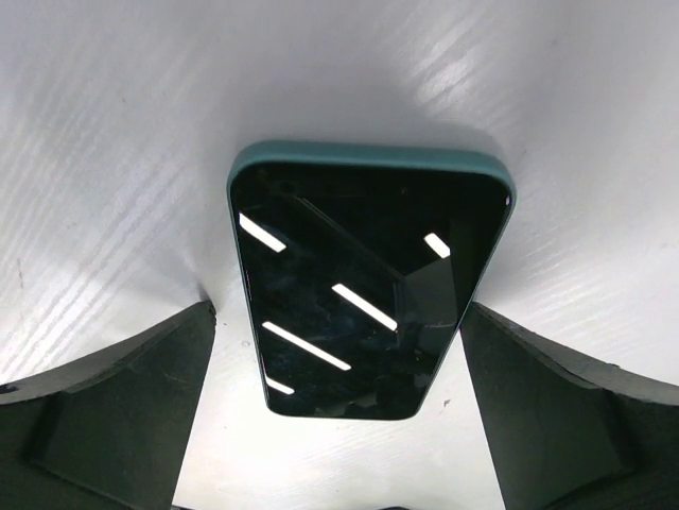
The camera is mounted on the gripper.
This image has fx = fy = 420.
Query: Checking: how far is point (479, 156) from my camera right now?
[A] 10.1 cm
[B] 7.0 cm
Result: A
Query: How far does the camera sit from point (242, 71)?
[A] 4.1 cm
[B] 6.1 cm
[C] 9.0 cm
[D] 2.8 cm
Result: C
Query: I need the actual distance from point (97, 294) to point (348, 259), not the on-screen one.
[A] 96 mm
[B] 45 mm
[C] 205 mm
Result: A
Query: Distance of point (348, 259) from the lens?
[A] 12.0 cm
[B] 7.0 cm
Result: A
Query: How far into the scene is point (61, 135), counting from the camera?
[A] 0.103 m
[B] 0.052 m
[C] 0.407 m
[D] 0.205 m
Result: A
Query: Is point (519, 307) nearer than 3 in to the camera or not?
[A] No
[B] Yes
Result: A
